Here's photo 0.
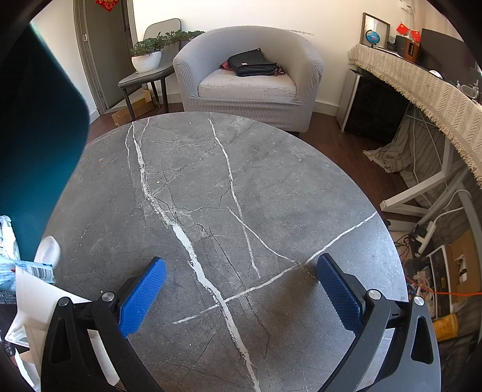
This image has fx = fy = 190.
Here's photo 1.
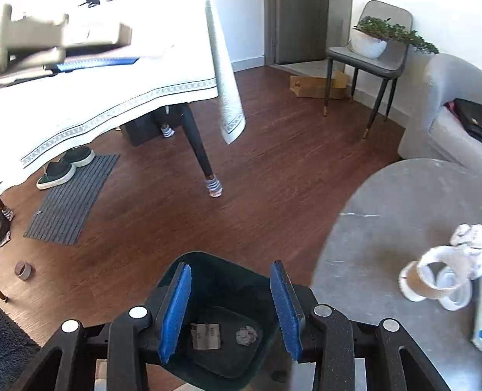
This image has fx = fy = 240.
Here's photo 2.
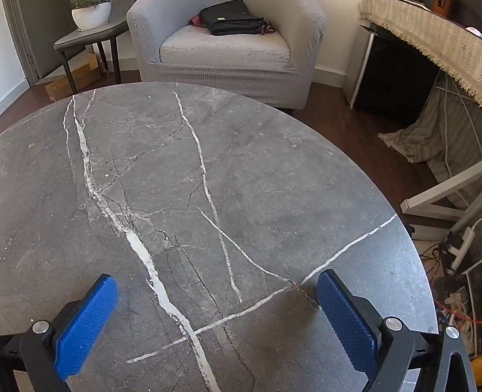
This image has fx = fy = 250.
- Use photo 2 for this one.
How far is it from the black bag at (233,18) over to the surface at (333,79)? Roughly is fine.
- 807 millimetres
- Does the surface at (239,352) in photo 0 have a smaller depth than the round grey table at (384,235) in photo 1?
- Yes
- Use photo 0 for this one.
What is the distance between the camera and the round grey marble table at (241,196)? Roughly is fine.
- 149 millimetres
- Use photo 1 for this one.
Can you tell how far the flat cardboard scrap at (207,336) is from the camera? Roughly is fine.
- 546 millimetres
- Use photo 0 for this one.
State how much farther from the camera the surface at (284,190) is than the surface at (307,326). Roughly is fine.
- 63 millimetres
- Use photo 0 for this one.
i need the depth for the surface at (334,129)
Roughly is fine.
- 1177 millimetres
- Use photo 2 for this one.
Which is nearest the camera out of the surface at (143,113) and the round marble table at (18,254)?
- The round marble table at (18,254)
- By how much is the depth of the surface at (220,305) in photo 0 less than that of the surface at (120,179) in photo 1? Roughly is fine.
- 903 millimetres
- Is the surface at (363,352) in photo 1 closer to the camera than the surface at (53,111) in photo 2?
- Yes
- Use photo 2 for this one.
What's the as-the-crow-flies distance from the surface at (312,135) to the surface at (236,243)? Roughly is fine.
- 116 millimetres
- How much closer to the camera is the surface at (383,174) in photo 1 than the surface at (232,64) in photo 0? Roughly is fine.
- 645 millimetres
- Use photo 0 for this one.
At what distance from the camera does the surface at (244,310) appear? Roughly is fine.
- 98 millimetres
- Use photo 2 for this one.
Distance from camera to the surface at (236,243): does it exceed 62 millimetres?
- Yes
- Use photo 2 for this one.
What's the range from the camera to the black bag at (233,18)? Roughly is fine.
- 846 millimetres
